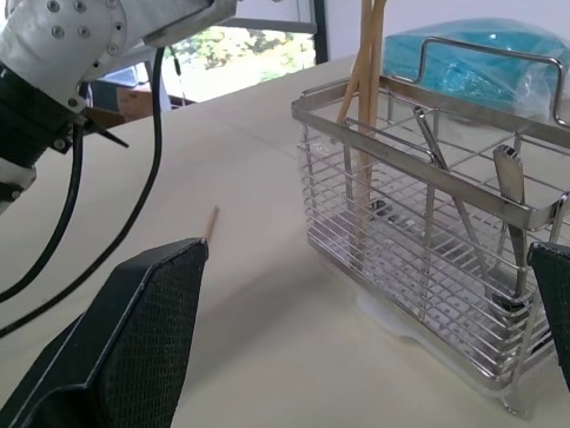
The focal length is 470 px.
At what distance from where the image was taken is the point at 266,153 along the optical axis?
584mm

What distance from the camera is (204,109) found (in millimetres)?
746

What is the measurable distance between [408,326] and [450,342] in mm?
34

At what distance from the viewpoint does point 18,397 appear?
0.185 feet

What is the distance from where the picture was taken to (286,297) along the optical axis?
36.4 centimetres

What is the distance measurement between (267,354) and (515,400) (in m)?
0.16

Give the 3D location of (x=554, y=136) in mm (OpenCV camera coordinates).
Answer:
(146, -42, 248)

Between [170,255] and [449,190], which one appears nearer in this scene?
[170,255]

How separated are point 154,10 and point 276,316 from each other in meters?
0.22

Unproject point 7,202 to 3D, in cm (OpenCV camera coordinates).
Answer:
(-14.7, -0.6, 24.9)

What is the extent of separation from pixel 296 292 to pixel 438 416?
0.14 metres

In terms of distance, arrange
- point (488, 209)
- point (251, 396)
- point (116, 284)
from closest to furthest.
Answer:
point (116, 284) < point (488, 209) < point (251, 396)

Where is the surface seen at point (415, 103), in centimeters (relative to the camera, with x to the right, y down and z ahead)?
(9.2, -7.8, 32.6)

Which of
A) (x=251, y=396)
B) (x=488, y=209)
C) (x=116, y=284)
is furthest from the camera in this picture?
(x=251, y=396)

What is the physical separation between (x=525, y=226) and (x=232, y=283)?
24.4 cm

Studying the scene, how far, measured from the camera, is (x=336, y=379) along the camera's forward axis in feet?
0.96

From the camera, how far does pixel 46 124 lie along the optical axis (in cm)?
23.8

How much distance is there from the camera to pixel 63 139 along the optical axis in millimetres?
253

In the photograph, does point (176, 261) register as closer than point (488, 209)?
Yes

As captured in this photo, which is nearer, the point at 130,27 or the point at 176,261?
the point at 176,261

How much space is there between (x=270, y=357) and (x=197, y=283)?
0.23m

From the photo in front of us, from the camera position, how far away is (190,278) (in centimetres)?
9.1

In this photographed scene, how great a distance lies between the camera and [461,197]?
0.708ft
